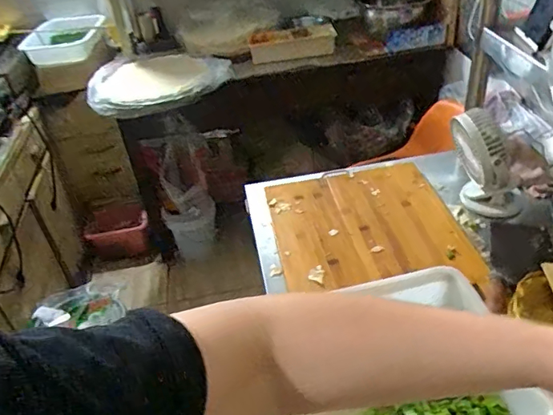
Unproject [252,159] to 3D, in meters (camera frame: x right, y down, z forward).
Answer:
(-0.094, -0.190, 1.971)

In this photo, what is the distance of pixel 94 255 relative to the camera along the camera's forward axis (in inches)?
83.73

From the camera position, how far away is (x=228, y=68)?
1.782 metres

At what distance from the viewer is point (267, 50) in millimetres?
1742

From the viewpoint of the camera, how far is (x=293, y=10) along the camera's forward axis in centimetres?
211.5

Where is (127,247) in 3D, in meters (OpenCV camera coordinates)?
(-0.647, 0.176, 2.154)

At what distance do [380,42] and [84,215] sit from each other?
1.352 meters

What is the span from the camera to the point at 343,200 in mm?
1008

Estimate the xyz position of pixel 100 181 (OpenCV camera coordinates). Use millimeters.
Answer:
(-715, -106, 2012)

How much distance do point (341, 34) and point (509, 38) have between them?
95.1 cm

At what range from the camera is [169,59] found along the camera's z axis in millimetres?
1726

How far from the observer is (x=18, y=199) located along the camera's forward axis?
1618mm

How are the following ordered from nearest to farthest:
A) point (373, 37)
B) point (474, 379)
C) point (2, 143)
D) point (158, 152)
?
1. point (474, 379)
2. point (2, 143)
3. point (373, 37)
4. point (158, 152)

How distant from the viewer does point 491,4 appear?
94.3 centimetres

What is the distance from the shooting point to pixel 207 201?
1.966 m

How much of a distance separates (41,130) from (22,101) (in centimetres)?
12.8

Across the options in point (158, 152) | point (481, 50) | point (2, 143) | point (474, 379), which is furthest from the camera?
point (158, 152)

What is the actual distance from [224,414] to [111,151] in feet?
5.764

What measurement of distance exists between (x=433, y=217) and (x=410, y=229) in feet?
0.181

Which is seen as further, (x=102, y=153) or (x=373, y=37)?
(x=102, y=153)

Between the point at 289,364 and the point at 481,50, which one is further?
the point at 481,50

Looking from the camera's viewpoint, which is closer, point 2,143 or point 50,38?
point 2,143

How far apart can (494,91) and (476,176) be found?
1.953ft
